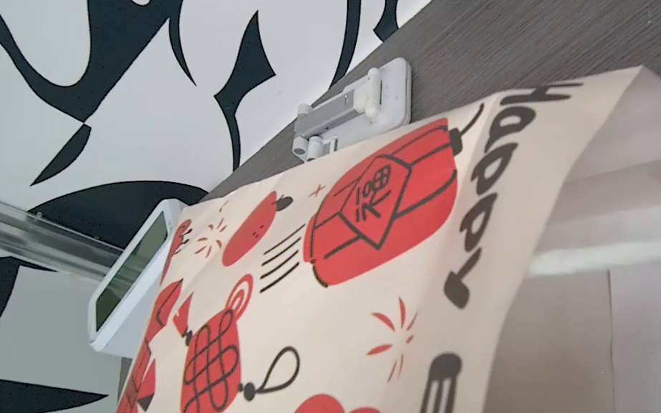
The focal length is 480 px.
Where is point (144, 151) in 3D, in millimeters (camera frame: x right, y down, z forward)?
(-187, -53, 550)

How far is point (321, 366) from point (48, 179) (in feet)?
1.71

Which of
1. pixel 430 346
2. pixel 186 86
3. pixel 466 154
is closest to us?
pixel 430 346

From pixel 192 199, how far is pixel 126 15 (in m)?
0.21

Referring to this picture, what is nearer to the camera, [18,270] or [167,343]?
[167,343]

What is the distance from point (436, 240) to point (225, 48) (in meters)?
0.40

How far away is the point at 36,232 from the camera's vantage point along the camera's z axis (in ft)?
1.96

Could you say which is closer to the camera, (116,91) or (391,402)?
(391,402)

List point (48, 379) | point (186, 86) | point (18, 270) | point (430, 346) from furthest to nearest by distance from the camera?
1. point (18, 270)
2. point (48, 379)
3. point (186, 86)
4. point (430, 346)

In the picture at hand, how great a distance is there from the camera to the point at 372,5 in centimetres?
45.1

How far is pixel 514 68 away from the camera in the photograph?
0.32 metres

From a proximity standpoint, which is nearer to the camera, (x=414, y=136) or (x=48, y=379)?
(x=414, y=136)

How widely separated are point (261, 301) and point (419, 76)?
0.847 ft

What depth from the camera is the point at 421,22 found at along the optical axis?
41.2 centimetres

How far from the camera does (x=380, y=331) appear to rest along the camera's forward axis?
11.9cm

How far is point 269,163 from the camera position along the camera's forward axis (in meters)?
0.50

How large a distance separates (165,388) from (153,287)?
25.2 centimetres

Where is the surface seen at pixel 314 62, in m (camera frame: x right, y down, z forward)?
(-0.011, -0.132, 0.489)

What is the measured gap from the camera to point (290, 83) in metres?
0.50

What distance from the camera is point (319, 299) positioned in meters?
0.15

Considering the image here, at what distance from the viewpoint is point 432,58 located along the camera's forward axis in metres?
0.38

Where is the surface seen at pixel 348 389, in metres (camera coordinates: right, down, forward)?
(0.005, 0.043, 0.119)

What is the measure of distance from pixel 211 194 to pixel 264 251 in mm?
404
